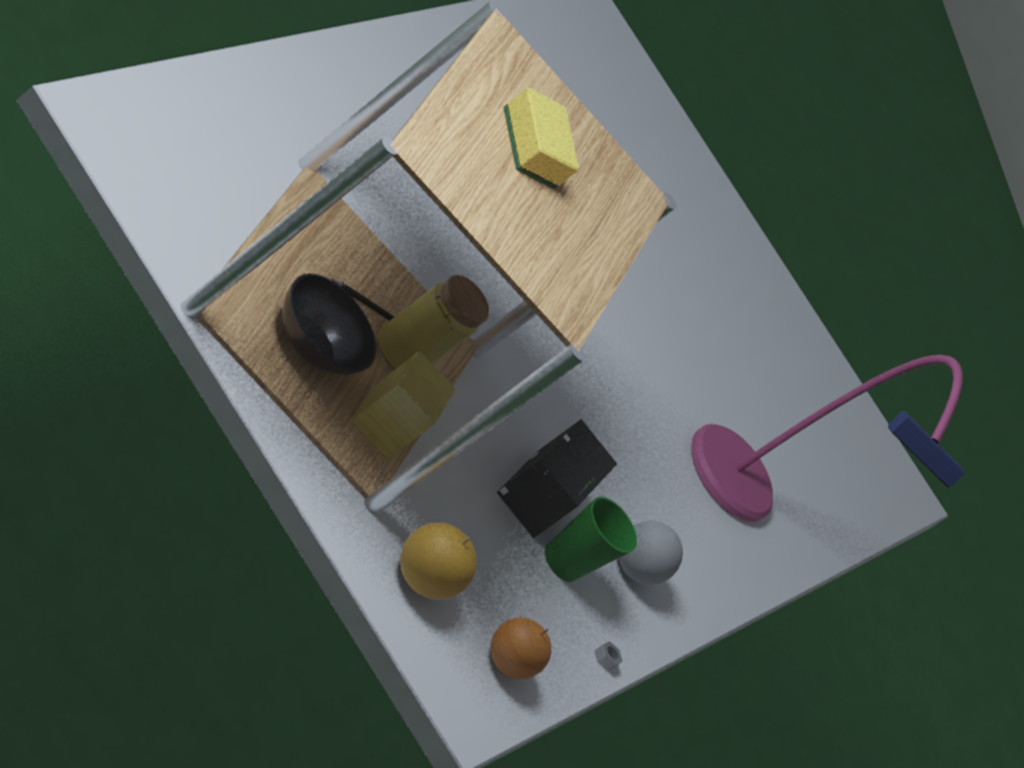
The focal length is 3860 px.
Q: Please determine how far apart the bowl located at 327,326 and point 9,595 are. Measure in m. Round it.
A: 0.9 metres
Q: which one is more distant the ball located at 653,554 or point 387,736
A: Point 387,736
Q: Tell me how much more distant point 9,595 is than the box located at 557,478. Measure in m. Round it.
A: 0.7 metres
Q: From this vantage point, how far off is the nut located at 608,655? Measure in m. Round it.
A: 4.1 metres
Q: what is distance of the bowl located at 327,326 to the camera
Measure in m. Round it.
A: 4.0 metres
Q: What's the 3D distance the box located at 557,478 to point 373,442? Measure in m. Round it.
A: 0.2 metres
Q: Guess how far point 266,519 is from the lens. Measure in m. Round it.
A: 5.3 metres
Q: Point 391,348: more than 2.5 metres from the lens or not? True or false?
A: True
